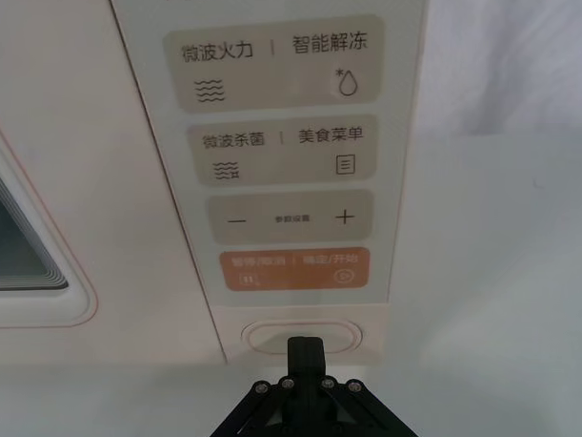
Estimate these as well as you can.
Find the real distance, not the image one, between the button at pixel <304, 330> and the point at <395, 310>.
0.087 m

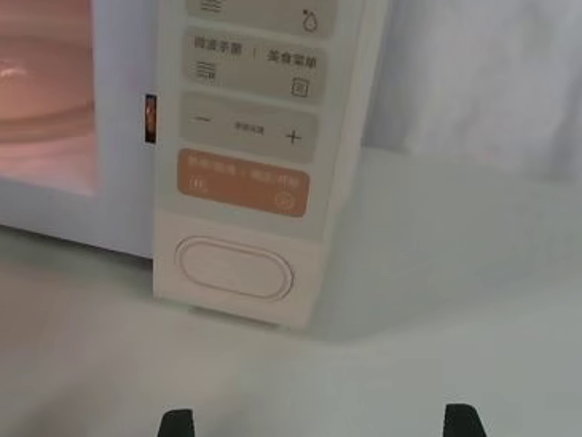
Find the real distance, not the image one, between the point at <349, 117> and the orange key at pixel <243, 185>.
0.056 m

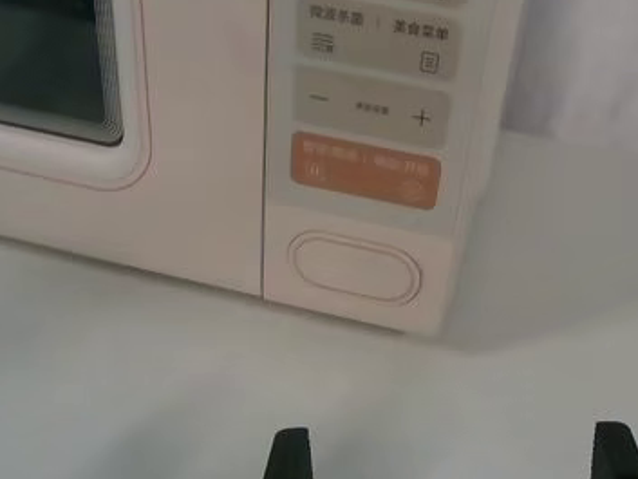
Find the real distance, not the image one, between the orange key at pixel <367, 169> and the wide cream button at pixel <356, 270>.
0.048 m

